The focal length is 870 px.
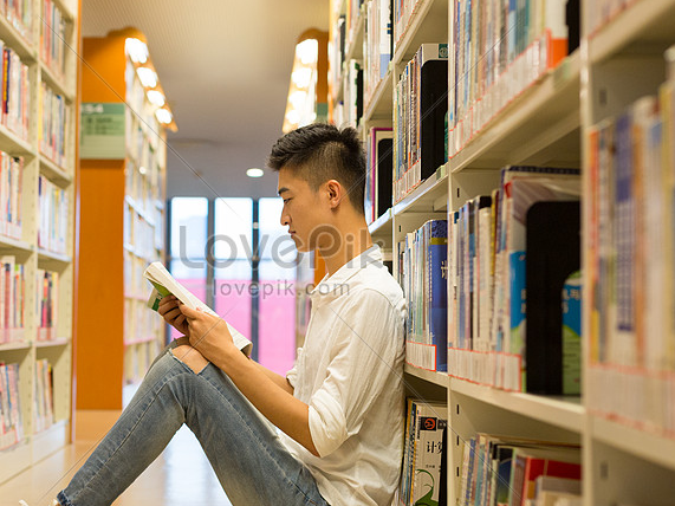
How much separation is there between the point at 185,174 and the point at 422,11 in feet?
31.4

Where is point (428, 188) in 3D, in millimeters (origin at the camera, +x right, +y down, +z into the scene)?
(180, -128, 1740)

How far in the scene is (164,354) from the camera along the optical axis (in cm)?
184

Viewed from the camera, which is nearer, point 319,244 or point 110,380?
point 319,244

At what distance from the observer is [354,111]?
333cm

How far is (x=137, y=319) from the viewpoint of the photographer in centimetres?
722

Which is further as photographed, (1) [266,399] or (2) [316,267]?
(2) [316,267]

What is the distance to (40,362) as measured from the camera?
3815mm

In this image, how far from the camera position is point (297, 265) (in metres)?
6.60

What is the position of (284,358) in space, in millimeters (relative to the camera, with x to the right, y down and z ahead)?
(-733, 1455, 11920)

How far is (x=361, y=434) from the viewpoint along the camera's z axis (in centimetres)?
185

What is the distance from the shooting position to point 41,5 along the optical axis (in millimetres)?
3718

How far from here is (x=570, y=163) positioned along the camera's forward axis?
1.44m

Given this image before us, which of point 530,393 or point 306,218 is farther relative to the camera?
point 306,218

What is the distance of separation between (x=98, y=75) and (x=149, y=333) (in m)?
3.30

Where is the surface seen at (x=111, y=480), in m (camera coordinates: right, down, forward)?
(-0.47, 0.47, 1.76)

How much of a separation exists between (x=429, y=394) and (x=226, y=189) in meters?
10.3

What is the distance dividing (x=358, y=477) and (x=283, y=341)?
1067cm

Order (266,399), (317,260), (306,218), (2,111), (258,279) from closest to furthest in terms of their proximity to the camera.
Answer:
1. (266,399)
2. (306,218)
3. (2,111)
4. (317,260)
5. (258,279)

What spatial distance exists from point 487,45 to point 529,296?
419 millimetres

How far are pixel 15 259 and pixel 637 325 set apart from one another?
3135mm

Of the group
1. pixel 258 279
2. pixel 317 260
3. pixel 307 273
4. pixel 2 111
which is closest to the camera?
pixel 2 111

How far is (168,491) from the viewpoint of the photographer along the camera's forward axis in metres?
2.98
